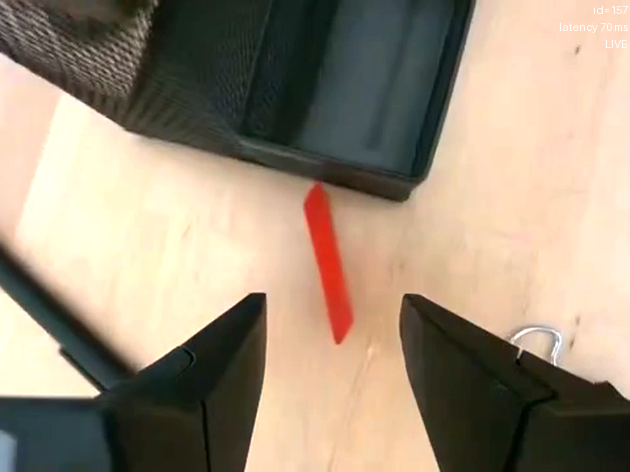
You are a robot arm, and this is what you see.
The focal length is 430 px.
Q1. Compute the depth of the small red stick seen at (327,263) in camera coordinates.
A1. About 14.8 centimeters.

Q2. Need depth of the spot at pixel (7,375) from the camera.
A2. About 15.3 centimeters.

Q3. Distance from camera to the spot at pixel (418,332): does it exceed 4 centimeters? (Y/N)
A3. Y.

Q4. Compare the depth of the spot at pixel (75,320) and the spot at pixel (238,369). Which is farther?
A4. The spot at pixel (75,320).

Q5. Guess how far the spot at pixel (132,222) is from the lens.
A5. About 15.4 centimeters.

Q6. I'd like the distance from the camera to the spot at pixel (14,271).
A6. About 15.3 centimeters.

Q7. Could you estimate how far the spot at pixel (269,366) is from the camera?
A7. About 14.7 centimeters.

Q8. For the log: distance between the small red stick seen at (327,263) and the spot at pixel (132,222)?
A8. About 7.4 centimeters.

